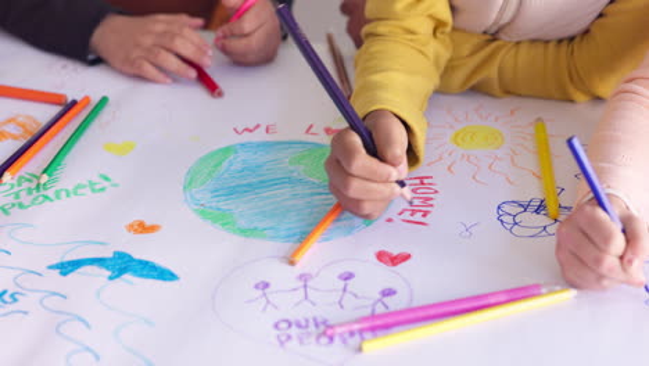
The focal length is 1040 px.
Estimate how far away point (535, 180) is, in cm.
80.8
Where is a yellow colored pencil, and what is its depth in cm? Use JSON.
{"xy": [469, 319], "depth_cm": 66.7}
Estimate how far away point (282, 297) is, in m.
0.69
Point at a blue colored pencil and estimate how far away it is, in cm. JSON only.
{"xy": [332, 86], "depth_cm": 73.5}
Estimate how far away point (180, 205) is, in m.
0.79
